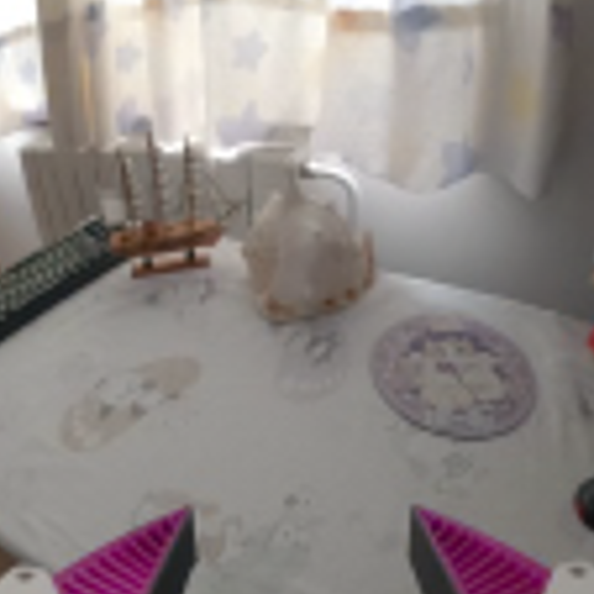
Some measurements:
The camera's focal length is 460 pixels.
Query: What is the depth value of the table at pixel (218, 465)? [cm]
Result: 45.4
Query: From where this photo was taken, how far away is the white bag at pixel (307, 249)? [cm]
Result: 59.6
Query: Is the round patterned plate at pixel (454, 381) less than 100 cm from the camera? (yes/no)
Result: Yes.
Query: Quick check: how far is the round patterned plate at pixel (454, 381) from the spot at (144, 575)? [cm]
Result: 51.4
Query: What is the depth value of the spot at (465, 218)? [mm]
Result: 915
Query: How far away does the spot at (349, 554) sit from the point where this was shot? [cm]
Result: 37.5
